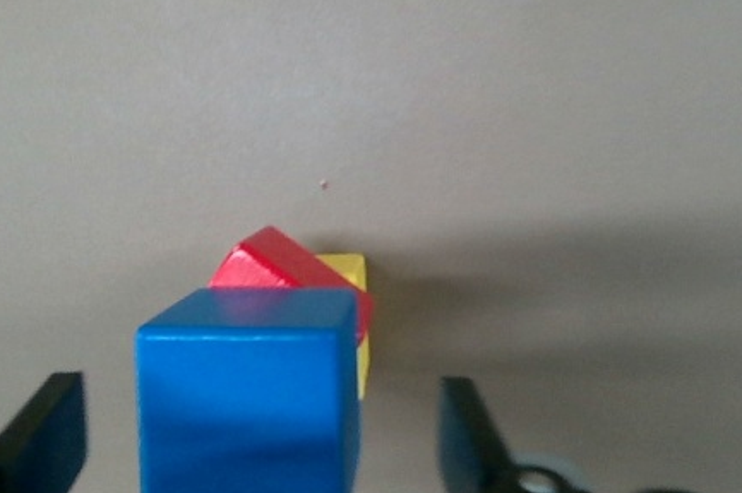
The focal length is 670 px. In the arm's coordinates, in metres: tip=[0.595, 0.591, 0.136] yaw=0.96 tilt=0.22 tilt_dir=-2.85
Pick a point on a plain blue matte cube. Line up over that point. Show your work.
Plain blue matte cube: pixel (245, 370)
Where the gripper would land: (269, 399)
Offset right in the picture ~ 0.003 m
Offset up in the picture ~ 0.018 m
Picture right, in the arm's axes = (cos(yaw), sin(yaw)) = (cos(0.96), sin(0.96)) = (0.574, 0.819)
Picture up, in the arm's axes = (-sin(yaw), cos(yaw)) = (-0.819, 0.574)
Move = offset right * picture right + offset up * picture up = 0.003 * (0.574, 0.819) + 0.018 * (-0.819, 0.574) = (-0.013, 0.013) m
Goal = tip + move = (0.595, 0.591) + (-0.013, 0.013) = (0.582, 0.604) m
Length of the move = sqrt((-0.013)**2 + 0.013**2) = 0.018 m
Already lined up (within 0.02 m)? 0.018 < 0.02, so yes
